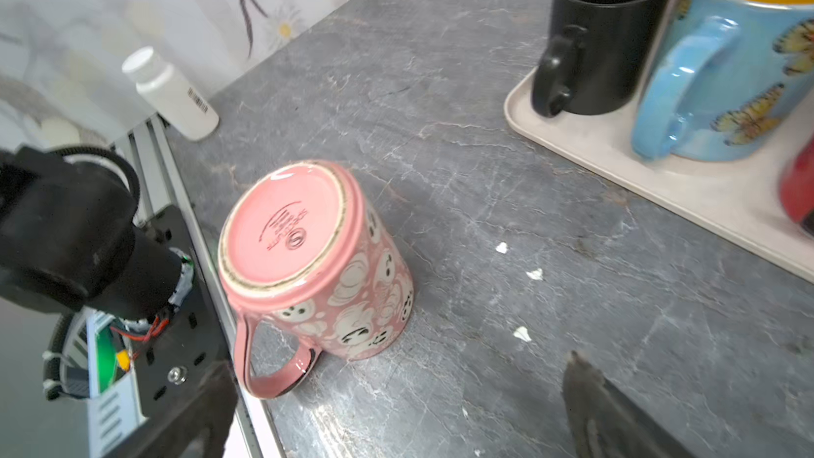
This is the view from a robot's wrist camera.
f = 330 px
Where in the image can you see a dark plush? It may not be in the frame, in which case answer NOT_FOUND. NOT_FOUND
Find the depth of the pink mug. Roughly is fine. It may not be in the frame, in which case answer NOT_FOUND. 158mm.
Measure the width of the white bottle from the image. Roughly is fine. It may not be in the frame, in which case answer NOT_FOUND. Roughly 52mm.
